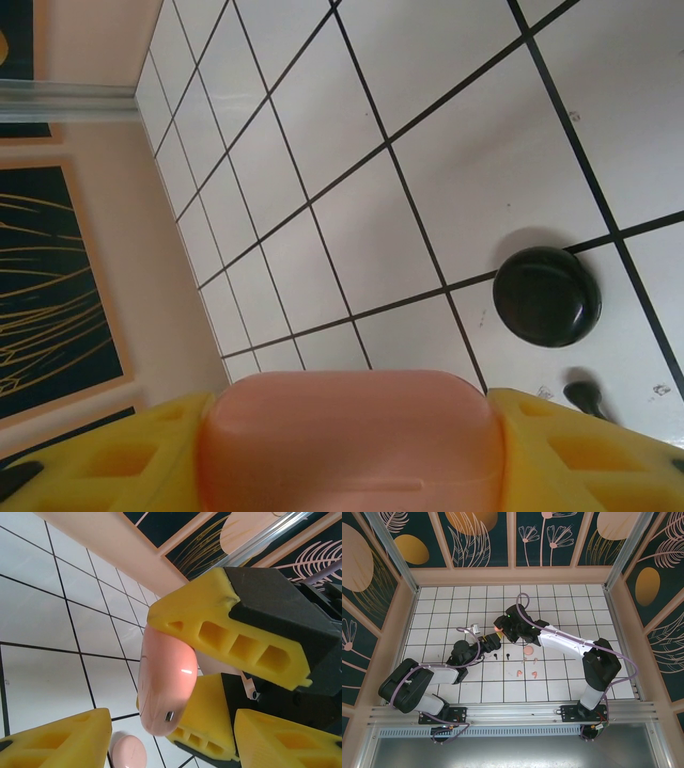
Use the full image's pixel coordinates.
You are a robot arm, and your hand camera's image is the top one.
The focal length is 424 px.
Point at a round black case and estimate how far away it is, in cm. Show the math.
Pixel: (545, 297)
Edge pixels: (511, 331), (581, 262)
Apparent span = √((581 − 511)² + (331 − 262)²) = 98 px
True span ≈ 4.6 cm
Distance = focal length × true span / apparent span = 424 × 4.6 / 98 = 19.9 cm
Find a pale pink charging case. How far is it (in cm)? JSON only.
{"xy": [346, 427], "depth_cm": 7.4}
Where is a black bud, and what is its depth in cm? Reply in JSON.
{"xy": [582, 396], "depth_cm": 20.4}
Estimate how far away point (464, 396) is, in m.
0.08
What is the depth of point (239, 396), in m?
0.08
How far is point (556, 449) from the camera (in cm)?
6.5
